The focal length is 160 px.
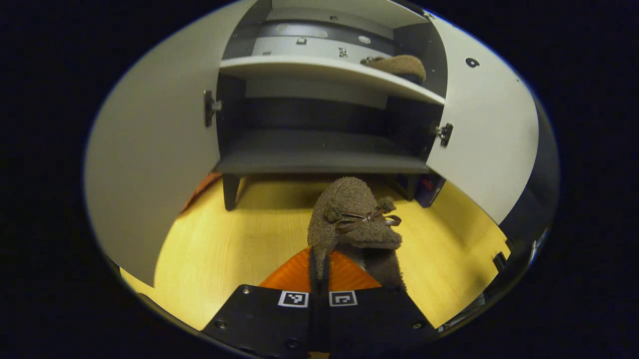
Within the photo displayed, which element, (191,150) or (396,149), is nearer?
(191,150)

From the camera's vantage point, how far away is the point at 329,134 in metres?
0.433

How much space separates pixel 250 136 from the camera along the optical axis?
1.173ft

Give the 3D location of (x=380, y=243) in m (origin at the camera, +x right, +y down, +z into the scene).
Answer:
(0.053, 0.060, 0.122)

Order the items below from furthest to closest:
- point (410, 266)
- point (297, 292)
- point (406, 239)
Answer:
point (406, 239)
point (410, 266)
point (297, 292)

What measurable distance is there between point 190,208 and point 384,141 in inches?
22.11

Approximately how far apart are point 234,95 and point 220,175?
0.238 m

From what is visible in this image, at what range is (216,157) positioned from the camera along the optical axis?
206mm

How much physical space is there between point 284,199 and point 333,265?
24.6 centimetres

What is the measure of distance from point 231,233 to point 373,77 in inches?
15.37

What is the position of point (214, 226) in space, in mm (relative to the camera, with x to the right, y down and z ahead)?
(-192, 93, 237)

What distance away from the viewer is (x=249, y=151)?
27.7cm

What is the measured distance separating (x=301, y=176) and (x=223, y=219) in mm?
235

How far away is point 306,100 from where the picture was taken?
43.1 centimetres

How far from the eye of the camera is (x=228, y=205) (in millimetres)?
272

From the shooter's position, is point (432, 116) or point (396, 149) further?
point (396, 149)

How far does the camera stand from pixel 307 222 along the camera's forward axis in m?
0.286

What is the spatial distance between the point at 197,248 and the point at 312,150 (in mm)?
303

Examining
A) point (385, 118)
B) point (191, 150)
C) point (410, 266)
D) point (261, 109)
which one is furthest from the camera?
point (385, 118)

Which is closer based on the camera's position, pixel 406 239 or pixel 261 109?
pixel 406 239

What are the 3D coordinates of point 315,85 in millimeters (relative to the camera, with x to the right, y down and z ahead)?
(-12, -333, 402)

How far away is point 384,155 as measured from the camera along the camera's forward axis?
1.118 ft

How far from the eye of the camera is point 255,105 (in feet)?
1.336
